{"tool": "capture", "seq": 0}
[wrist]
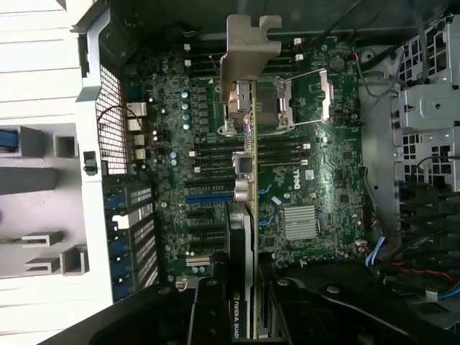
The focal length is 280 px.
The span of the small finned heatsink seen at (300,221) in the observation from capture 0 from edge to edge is 42 mm.
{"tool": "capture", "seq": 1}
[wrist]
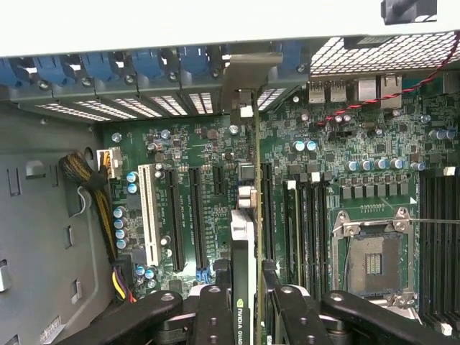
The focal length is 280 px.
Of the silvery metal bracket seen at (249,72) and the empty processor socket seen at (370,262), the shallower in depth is the silvery metal bracket.
